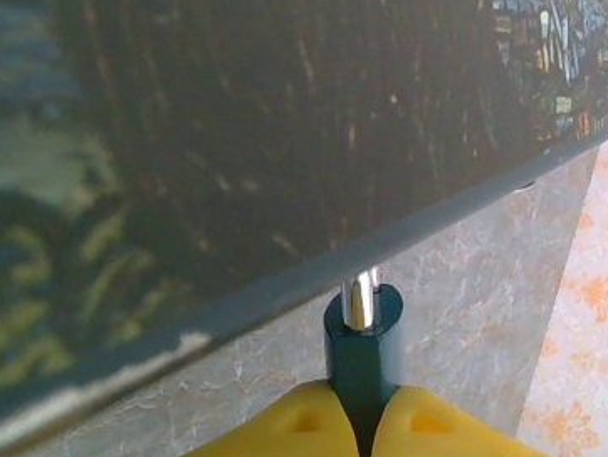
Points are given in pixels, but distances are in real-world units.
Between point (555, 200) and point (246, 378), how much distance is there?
38.2 centimetres

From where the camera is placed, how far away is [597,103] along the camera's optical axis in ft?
0.38

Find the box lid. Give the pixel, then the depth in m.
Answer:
(247, 31), 0.056 m

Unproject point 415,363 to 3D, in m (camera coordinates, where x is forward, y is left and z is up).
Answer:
(0.350, -0.059, -0.071)

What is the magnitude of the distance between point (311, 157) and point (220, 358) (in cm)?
16.0

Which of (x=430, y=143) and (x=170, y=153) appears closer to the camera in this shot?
(x=170, y=153)

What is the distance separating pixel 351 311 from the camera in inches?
3.36

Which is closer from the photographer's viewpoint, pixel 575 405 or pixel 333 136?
pixel 333 136

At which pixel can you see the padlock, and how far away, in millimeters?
(365, 358), 84 millimeters

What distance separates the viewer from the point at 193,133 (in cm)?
5.3

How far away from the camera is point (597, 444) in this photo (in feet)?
2.10

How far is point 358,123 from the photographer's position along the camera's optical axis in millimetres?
66

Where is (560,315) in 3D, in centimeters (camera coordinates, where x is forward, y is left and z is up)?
(68.9, -27.2, -9.2)

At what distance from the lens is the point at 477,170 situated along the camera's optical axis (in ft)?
0.27

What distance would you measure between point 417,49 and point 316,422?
0.05 meters

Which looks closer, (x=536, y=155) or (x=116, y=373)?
(x=116, y=373)

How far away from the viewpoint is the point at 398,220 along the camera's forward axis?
0.07 metres

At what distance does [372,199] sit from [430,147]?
0.041 feet

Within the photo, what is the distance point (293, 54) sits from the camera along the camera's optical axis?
2.35 inches
